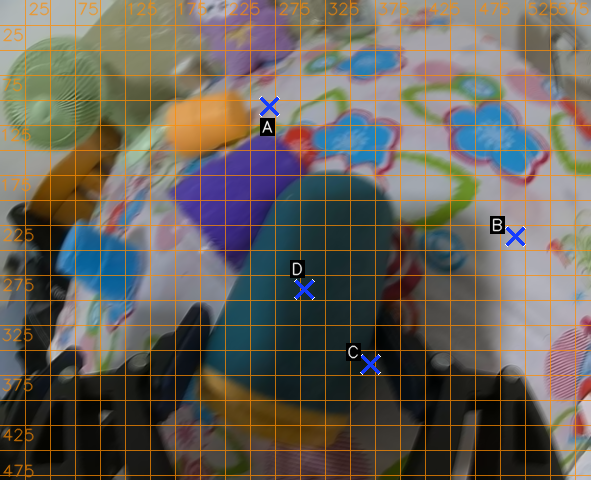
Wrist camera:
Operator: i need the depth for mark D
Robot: It's 8.4cm away.
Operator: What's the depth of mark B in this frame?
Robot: Maybe 10.6cm.
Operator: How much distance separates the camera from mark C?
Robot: 11.5cm from the camera.
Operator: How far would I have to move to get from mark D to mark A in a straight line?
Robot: Best guess: 25.1cm.
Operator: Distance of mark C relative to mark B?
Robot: Around 10.3cm, point to point.
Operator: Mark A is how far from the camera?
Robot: Depth: 27.0cm.
